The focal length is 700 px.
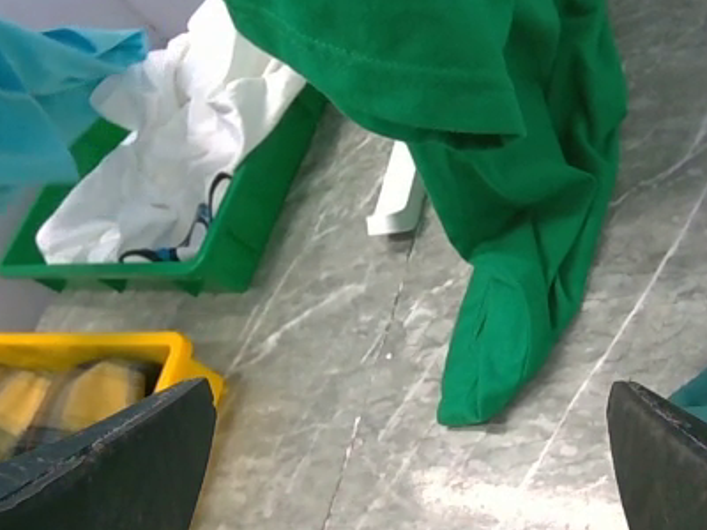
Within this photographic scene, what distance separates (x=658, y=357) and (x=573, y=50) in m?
0.211

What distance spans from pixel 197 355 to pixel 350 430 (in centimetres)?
20.0

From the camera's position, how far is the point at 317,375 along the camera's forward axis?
51.4 centimetres

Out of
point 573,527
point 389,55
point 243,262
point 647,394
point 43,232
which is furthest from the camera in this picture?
point 43,232

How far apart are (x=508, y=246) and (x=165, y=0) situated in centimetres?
73.9

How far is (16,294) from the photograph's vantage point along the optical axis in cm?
85.8

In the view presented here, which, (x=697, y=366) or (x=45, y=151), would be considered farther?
(x=45, y=151)

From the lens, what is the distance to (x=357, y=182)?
0.602 m

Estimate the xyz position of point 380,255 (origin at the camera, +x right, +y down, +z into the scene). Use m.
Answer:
(0.022, -0.007, 0.539)

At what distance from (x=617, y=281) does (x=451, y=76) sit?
0.219 metres

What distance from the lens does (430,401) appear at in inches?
17.33

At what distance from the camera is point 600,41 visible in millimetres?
470

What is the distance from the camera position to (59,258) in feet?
2.489

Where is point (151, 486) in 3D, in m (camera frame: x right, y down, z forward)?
(-0.035, 0.038, 0.121)

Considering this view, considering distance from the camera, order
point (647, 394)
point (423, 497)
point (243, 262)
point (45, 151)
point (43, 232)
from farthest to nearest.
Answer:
1. point (43, 232)
2. point (243, 262)
3. point (45, 151)
4. point (423, 497)
5. point (647, 394)

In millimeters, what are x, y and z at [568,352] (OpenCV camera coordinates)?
(127, 52, 398)

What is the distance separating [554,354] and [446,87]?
219mm

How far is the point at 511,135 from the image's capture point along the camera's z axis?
262mm

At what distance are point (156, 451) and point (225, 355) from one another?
474 millimetres

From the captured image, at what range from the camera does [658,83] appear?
461 mm

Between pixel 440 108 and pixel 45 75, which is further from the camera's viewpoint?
pixel 45 75

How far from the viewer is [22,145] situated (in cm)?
52.9
